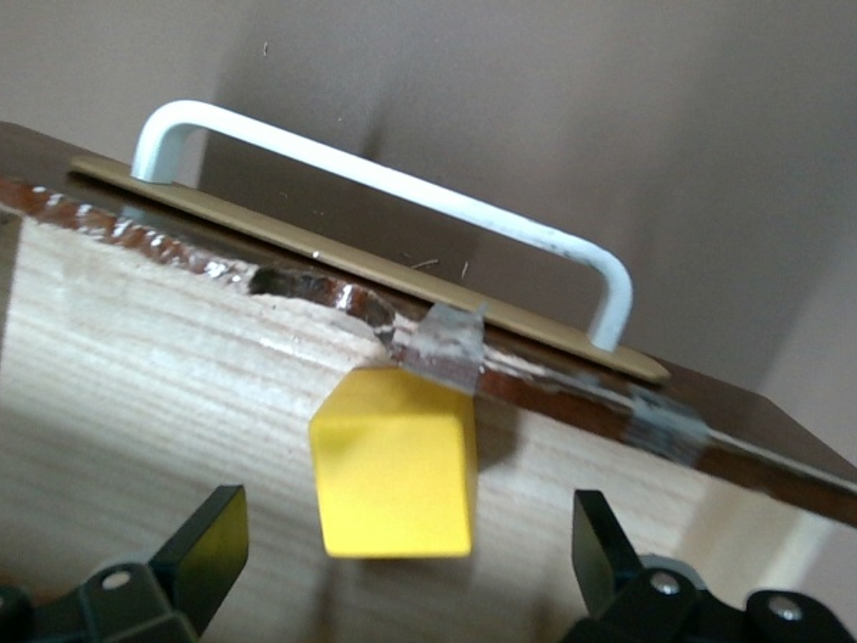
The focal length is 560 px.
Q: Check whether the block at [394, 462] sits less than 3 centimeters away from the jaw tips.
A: yes
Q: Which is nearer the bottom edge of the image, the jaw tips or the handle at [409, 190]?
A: The jaw tips.
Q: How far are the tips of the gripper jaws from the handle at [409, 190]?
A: Approximately 9.6 centimeters.
